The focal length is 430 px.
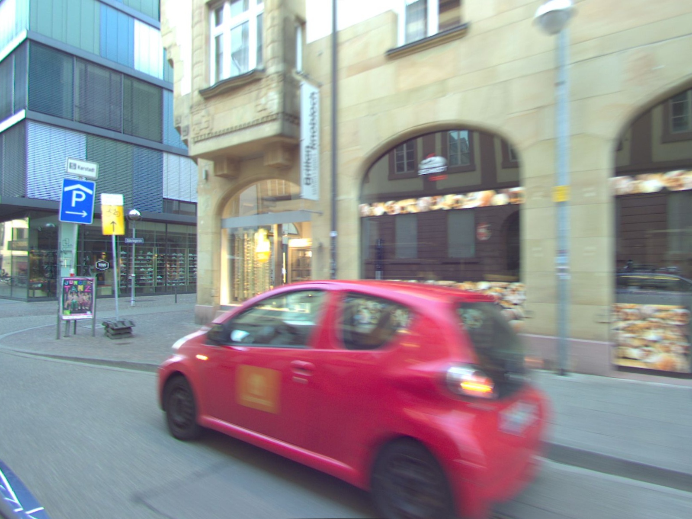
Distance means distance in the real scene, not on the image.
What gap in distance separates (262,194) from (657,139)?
29.7 feet

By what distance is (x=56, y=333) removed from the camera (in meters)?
8.79

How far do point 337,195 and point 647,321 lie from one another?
17.1 ft

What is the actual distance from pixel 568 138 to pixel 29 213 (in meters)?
20.2

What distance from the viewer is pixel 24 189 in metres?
17.9

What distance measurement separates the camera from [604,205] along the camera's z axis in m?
5.66

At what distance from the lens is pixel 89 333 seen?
952 centimetres

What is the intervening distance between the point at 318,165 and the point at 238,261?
368 centimetres

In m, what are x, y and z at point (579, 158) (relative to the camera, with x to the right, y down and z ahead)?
(3.11, -1.31, 5.79)

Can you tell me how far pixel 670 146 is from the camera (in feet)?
27.8

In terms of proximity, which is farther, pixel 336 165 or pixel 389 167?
pixel 389 167

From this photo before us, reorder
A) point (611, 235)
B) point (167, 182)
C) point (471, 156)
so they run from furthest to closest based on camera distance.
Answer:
1. point (167, 182)
2. point (471, 156)
3. point (611, 235)

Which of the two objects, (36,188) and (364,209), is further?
(36,188)

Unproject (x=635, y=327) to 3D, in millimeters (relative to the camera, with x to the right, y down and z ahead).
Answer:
(3705, 847, 5578)

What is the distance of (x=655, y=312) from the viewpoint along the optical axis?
5465 mm

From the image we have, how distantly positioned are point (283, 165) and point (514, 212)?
6900mm

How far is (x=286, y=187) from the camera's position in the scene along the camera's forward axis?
11.0 meters

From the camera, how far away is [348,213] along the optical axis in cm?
808

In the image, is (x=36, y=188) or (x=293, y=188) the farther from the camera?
(x=36, y=188)

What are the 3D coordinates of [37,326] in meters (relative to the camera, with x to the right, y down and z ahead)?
(-7.68, 1.63, 10.67)

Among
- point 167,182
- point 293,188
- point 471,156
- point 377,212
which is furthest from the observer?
point 167,182

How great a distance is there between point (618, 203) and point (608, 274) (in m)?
0.94

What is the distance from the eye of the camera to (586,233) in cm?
574
